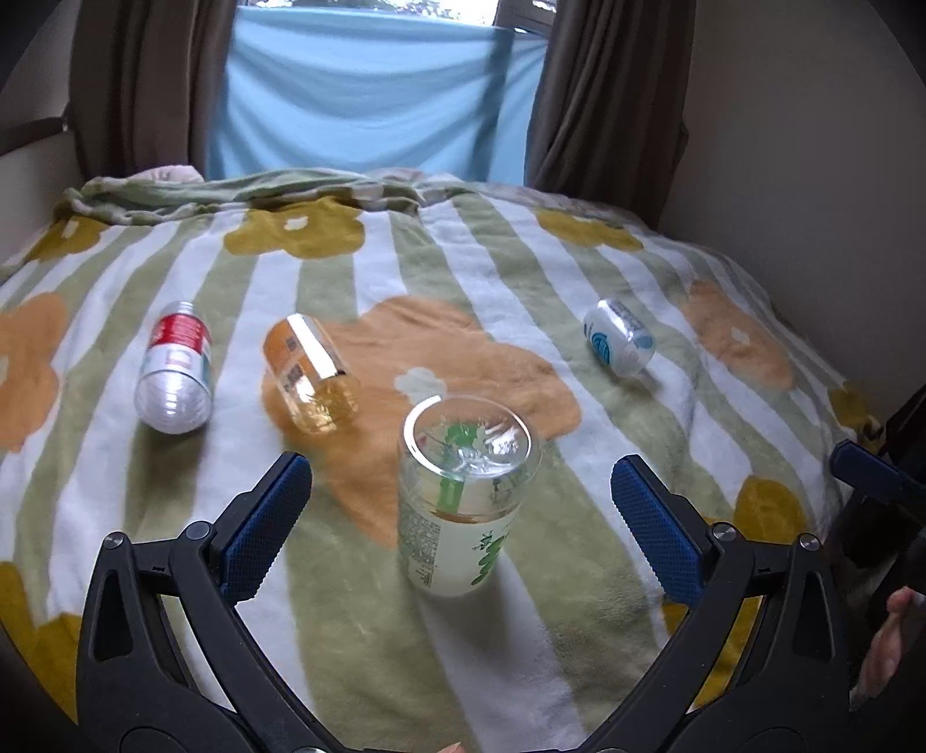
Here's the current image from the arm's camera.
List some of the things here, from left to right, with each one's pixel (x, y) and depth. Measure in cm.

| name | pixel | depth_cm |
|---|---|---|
| clear plastic jar | [173, 395] | 19.3 |
| plastic bottle red label | [179, 342] | 21.3 |
| orange plastic bottle | [318, 388] | 23.4 |
| clear plastic cup | [467, 464] | 13.6 |

